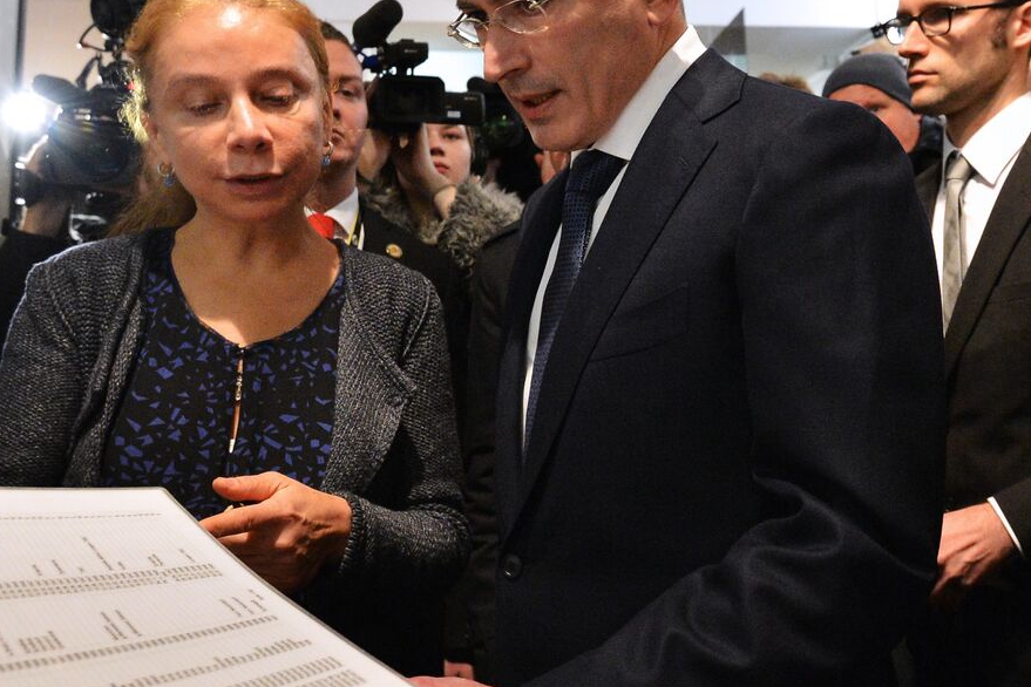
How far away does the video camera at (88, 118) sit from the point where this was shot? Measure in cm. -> Looks like 151.6 cm.
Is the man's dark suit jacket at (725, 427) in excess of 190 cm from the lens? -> nope
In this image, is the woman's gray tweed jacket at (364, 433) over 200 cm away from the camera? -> nope
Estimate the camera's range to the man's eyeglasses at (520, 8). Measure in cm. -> Close to 85.9 cm.
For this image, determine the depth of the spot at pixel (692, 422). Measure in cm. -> Somewhere near 77.3 cm.
